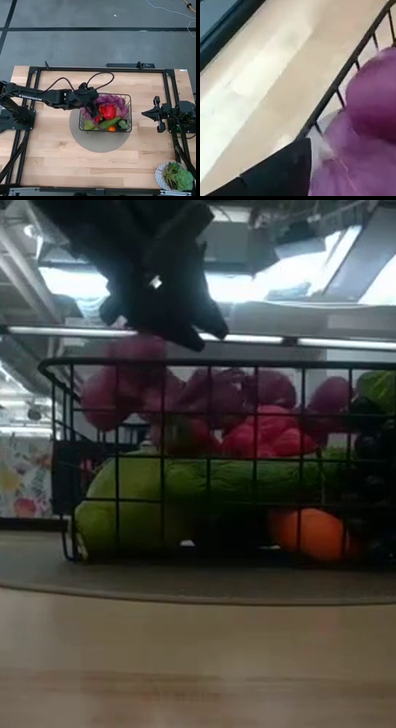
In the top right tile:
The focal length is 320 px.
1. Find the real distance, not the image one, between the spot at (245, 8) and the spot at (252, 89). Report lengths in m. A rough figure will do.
About 0.15 meters
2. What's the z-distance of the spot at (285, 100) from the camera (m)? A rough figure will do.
About 0.39 meters
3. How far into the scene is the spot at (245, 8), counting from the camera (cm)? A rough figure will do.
About 49 centimeters
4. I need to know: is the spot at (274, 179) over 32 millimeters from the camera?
Yep
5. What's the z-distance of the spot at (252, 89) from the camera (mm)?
About 408 millimeters
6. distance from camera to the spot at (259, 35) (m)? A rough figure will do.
About 0.47 meters
